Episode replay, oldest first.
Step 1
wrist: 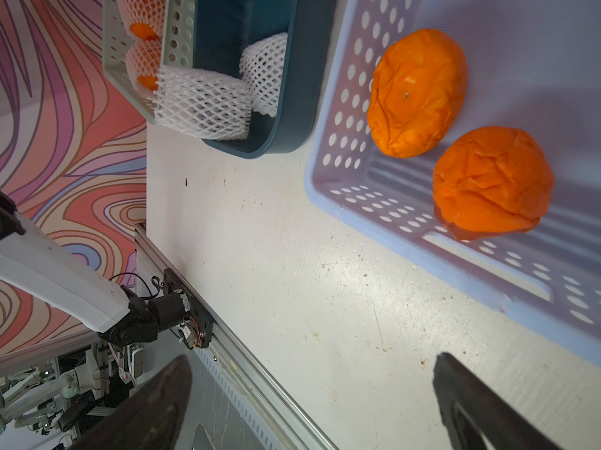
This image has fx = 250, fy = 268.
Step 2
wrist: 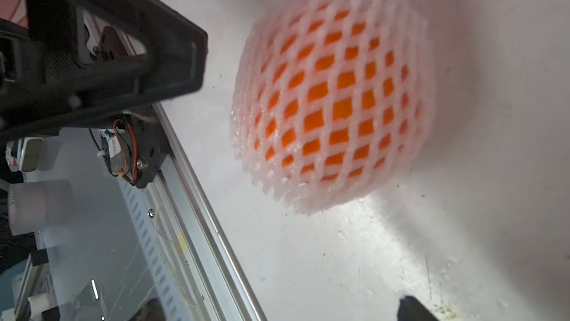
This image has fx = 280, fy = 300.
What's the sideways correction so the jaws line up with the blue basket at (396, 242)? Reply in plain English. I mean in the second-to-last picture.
4.9 cm right to line up with the blue basket at (396, 242).
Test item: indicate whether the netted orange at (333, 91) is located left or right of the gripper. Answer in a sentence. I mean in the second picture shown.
I'm going with right.
